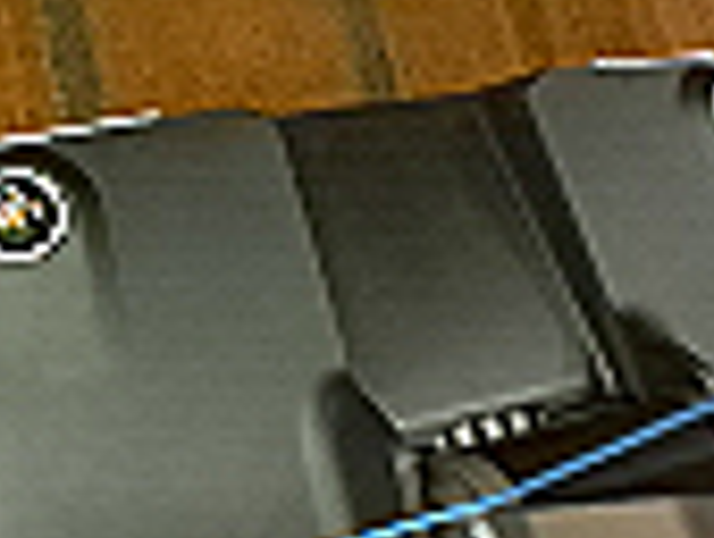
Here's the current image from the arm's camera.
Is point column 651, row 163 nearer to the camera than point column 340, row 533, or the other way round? point column 340, row 533
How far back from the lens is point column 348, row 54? 84.8 cm
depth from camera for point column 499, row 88 58.5 cm
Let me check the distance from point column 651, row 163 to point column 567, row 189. 7.5 cm
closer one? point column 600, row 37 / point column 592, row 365 point column 592, row 365
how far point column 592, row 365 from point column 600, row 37 59.2 cm
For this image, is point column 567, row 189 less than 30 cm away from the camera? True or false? false
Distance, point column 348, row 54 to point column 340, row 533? 57.3 cm
